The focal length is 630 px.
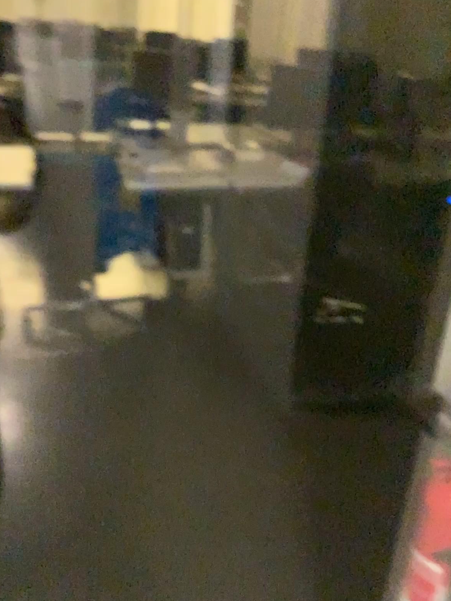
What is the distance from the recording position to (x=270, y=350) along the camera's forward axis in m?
3.18

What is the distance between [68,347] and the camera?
3.01m

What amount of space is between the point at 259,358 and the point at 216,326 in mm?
394

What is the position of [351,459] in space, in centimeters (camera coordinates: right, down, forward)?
(48, 61, 238)

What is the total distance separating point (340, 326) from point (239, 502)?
5.26 feet

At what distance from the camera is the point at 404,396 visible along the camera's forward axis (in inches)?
110

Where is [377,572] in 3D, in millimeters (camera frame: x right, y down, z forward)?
(452, 808, 1851)

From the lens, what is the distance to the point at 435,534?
929 millimetres

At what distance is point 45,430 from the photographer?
2.41 m

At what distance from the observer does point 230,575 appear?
5.93 ft

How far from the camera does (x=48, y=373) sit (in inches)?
110

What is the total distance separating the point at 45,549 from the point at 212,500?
0.55 metres

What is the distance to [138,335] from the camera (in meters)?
3.18

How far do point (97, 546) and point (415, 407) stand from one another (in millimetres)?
1260

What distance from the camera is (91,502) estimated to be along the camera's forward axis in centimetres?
205

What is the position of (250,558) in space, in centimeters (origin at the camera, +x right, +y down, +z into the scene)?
(8, 77, 188)

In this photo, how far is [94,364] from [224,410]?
0.66m
